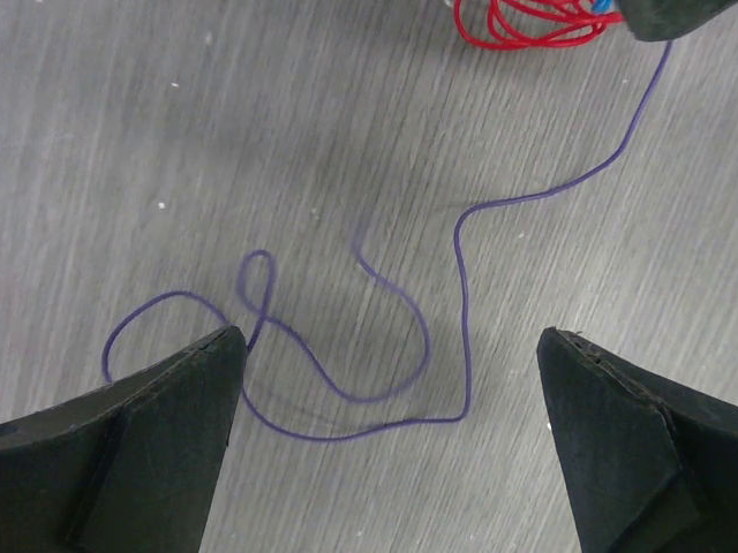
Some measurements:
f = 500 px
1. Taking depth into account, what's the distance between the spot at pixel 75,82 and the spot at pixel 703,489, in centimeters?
23.1 centimeters.
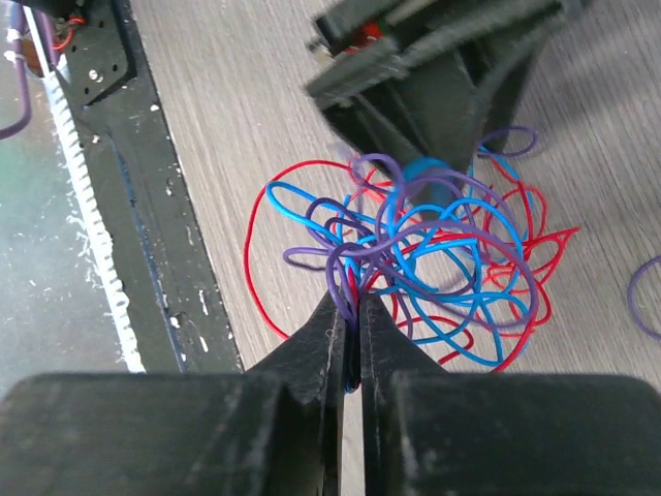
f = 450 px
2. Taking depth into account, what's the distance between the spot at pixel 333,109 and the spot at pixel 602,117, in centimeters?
14.9 centimeters.
